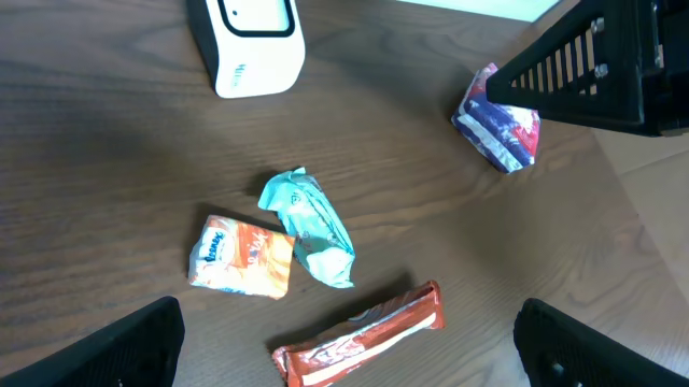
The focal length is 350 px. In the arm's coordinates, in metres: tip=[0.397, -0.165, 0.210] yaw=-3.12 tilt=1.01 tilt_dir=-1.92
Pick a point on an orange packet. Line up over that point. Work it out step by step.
Orange packet: pixel (240, 258)
Where the gripper would land: (200, 345)
Gap right in the picture: about 0.012 m
Gap up in the picture: about 0.062 m
Picture right, in the arm's axes = (cos(yaw), sin(yaw)) = (cos(-3.12), sin(-3.12)) = (-1.000, -0.022)
Picture up, in the arm's axes = (-sin(yaw), cos(yaw)) = (0.022, -1.000)
Move = gap right * picture right + gap up * picture up = 0.012 * (-1.000, -0.022) + 0.062 * (0.022, -1.000) = (-0.011, -0.062) m
New position = tip + move = (0.397, -0.165) + (-0.011, -0.062) = (0.386, -0.227) m
Length of the move = sqrt((-0.011)^2 + (-0.062)^2) = 0.063 m
Lined up to begin with (within 0.02 m)? 0.063 >= 0.02, so no
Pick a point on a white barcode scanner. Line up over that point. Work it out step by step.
White barcode scanner: pixel (244, 30)
Where the gripper would land: (200, 345)
Gap right in the picture: about -0.022 m (measured parallel to the ground, though from here the point appears right of the landing spot)
Gap up in the picture: about 0.254 m
Picture right, in the arm's axes = (cos(yaw), sin(yaw)) = (cos(-3.12), sin(-3.12)) = (-1.000, -0.022)
Picture up, in the arm's axes = (-sin(yaw), cos(yaw)) = (0.022, -1.000)
Move = gap right * picture right + gap up * picture up = -0.022 * (-1.000, -0.022) + 0.254 * (0.022, -1.000) = (0.028, -0.254) m
New position = tip + move = (0.397, -0.165) + (0.028, -0.254) = (0.425, -0.419) m
Length of the move = sqrt(0.028^2 + (-0.254)^2) = 0.256 m
Lined up to begin with (within 0.02 m)? 0.256 >= 0.02, so no
